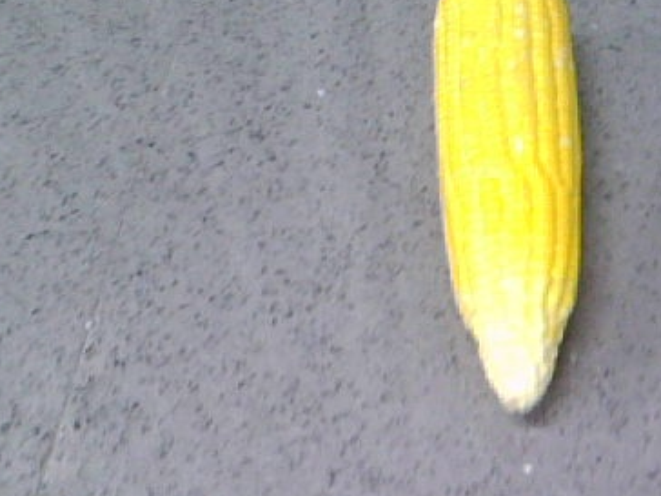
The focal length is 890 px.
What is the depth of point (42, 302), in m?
0.308
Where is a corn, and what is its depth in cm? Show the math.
Location: (503, 51)
Edge pixels: (440, 189), (579, 181)
Apparent span = √((579 - 440)² + (189 - 181)²) = 139 px
Physical span ≈ 4.6 cm
Distance = focal length · physical span / apparent span = 890 · 4.6 / 139 = 29.5 cm
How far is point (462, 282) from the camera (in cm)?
27.7
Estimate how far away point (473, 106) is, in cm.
29.7
